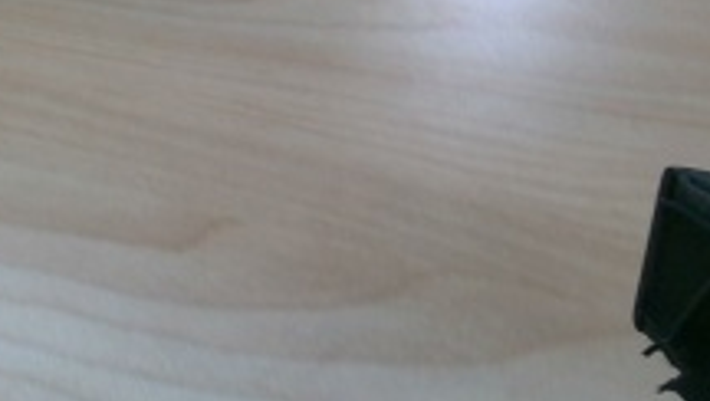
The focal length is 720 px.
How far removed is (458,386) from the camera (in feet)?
0.559

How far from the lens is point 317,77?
8.72 inches

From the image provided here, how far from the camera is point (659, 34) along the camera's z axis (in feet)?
0.812

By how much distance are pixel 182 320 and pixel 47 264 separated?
0.127ft

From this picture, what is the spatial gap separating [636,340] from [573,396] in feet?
0.074

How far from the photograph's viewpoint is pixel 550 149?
8.43 inches

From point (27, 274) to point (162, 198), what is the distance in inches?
1.58

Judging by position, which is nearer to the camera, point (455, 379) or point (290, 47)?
point (455, 379)

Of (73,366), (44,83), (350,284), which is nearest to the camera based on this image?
(73,366)

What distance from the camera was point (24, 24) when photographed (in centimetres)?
22.2

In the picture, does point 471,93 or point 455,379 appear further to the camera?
point 471,93

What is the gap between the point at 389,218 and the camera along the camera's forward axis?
194 millimetres

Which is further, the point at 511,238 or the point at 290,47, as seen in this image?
the point at 290,47

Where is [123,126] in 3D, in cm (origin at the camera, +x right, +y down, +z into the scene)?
(-6.8, -2.2, 20.2)

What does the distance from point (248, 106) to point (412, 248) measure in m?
0.065

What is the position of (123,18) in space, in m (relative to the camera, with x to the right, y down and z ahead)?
(-0.078, -0.062, 0.229)

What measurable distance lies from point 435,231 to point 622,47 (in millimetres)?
99

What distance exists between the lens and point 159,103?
0.685 feet

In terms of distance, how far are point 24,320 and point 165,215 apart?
44mm

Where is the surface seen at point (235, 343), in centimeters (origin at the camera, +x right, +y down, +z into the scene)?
(-2.9, 3.4, 16.9)

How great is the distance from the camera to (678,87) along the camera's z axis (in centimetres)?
23.4

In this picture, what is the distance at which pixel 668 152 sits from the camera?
21.8 cm

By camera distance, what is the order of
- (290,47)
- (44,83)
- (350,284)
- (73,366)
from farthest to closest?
(290,47)
(44,83)
(350,284)
(73,366)
